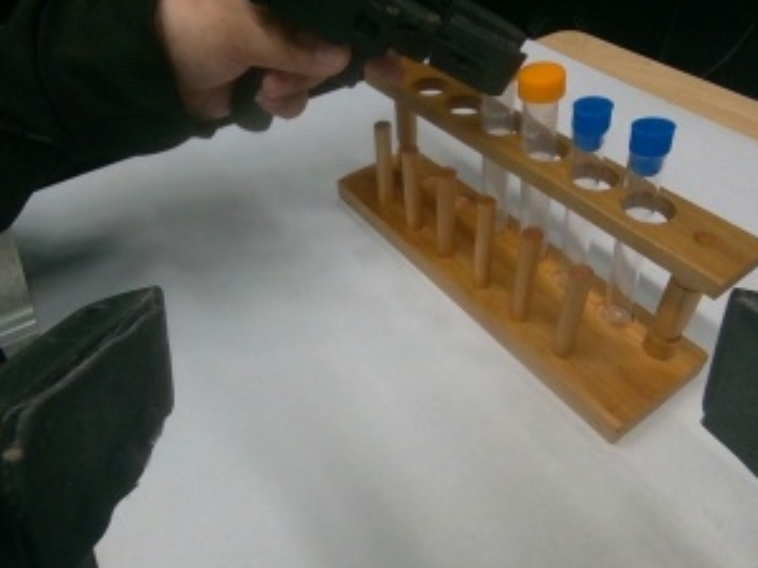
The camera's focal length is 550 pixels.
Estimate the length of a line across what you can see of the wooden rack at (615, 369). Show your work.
Actual size ~ 23.4 cm
Edge pixels: (364, 168), (695, 345)
Apparent size = sqrt((695 - 364)**2 + (345 - 168)**2) = 375 px
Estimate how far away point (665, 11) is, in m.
1.35
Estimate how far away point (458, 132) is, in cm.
29.6
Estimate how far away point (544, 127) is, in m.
0.26
